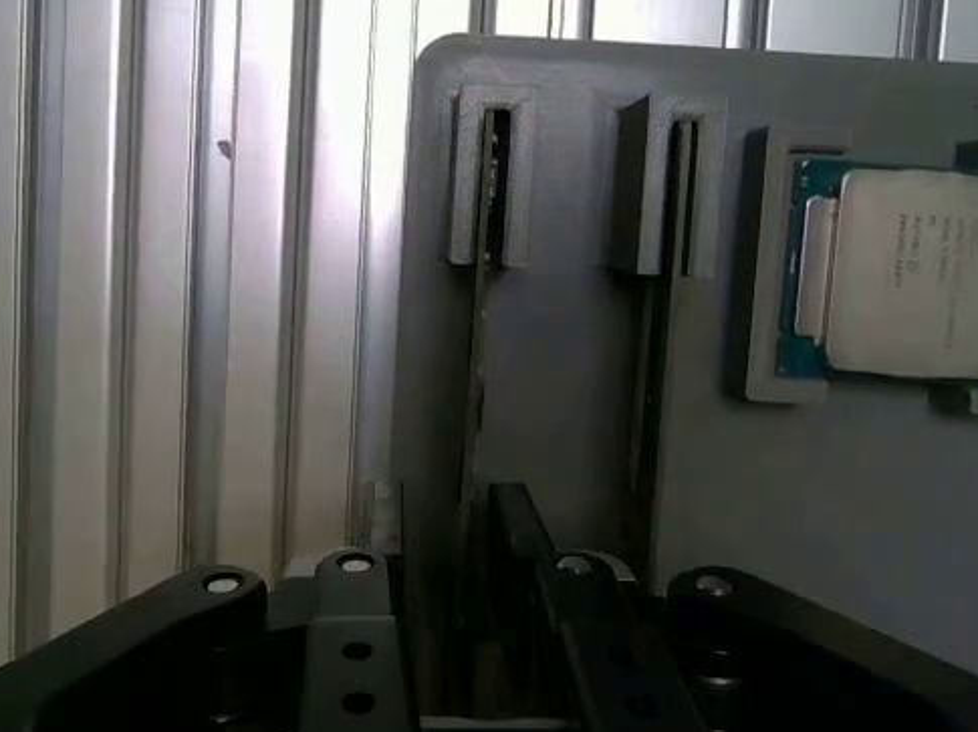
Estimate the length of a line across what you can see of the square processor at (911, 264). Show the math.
Physical span: about 4.2 cm
Edge pixels: (902, 375), (919, 170)
Apparent span = sqrt((919 - 902)^2 + (375 - 170)^2) = 206 px
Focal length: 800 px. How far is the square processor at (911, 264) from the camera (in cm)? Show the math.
Depth = focal length * physical span / apparent span = 800 * 4.2 / 206 = 16.3 cm
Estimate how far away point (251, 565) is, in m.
0.19
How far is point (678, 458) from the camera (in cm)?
17.7
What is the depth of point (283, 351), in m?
0.19
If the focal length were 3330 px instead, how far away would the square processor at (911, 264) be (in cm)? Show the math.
Depth = focal length * physical span / apparent span = 3330 * 4.2 / 206 = 67.9 cm
